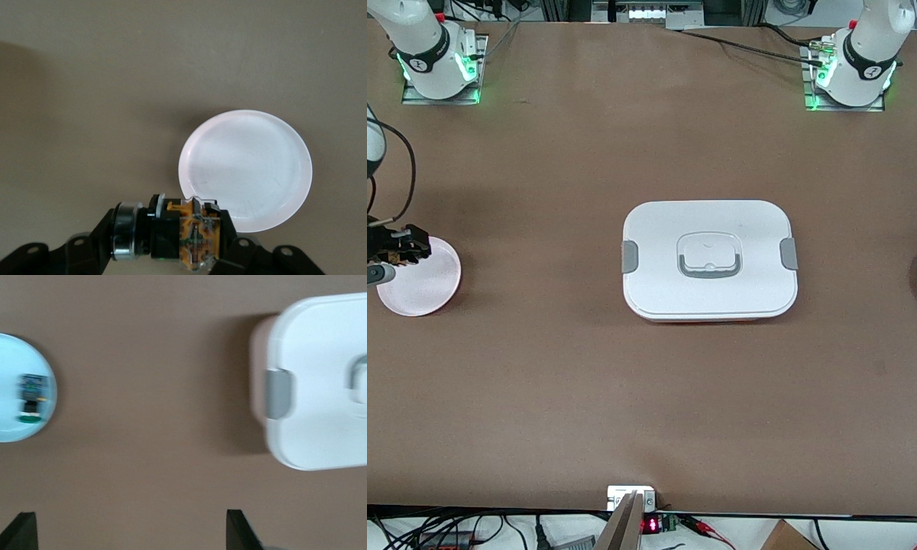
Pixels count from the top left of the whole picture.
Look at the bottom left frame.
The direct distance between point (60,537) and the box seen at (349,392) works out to 55.2 centimetres.
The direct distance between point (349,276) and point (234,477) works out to 40.7 centimetres.
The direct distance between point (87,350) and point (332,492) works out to 54.5 centimetres.
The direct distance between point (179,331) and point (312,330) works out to 21.2 centimetres.
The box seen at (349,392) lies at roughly 44.4 centimetres from the camera.
